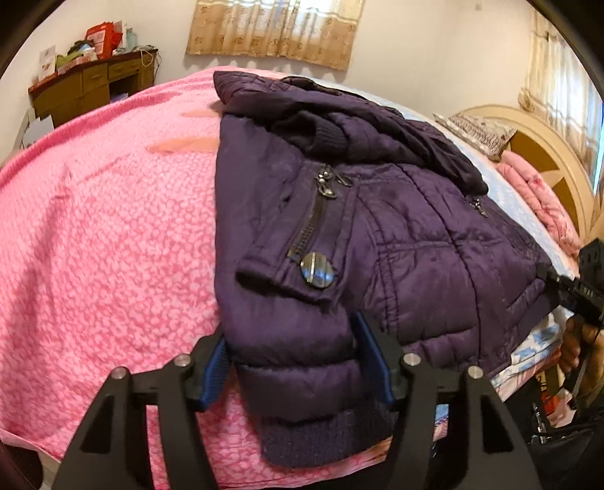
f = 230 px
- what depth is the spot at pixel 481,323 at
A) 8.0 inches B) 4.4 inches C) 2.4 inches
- B
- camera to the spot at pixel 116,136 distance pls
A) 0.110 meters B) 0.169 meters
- B
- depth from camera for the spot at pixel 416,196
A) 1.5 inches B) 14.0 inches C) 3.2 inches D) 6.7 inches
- D
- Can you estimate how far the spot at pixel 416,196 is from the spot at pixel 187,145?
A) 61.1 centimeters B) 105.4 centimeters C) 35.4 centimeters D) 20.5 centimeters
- D
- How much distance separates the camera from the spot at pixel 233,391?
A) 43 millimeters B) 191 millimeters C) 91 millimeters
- C
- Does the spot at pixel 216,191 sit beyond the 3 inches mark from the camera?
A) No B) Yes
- B
